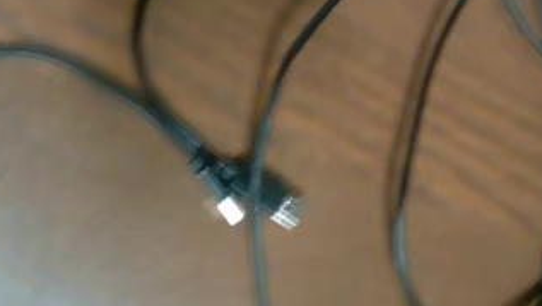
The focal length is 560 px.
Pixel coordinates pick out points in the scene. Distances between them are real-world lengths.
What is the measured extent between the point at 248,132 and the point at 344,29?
72 mm

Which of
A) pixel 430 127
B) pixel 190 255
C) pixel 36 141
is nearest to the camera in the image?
pixel 36 141

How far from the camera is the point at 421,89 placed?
0.30 metres

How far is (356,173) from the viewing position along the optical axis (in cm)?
29.0

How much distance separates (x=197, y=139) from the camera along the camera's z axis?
0.840 ft

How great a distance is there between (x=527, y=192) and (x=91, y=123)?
24.9 cm

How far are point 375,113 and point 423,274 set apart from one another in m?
0.09

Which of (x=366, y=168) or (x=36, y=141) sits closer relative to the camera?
(x=36, y=141)

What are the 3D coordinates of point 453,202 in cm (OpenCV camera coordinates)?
(10.0, 2.8, 31.4)

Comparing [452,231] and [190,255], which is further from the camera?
[452,231]

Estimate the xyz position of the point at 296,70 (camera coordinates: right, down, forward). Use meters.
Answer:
(0.012, -0.040, 0.274)

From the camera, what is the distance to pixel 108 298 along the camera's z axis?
244 millimetres

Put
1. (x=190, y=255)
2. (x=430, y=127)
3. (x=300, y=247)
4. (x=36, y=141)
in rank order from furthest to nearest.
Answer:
1. (x=430, y=127)
2. (x=300, y=247)
3. (x=190, y=255)
4. (x=36, y=141)

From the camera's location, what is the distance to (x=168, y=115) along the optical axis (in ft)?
0.82

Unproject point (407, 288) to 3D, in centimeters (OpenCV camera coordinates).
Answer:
(7.4, 7.4, 30.5)

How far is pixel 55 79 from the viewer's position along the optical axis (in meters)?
0.23

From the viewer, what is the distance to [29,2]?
0.742 feet

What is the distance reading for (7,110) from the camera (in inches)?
8.84

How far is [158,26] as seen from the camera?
0.810 ft

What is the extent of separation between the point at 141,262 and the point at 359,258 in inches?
4.51

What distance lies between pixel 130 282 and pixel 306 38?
0.14m

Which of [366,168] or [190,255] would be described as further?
[366,168]

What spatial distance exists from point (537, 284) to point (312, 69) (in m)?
0.20
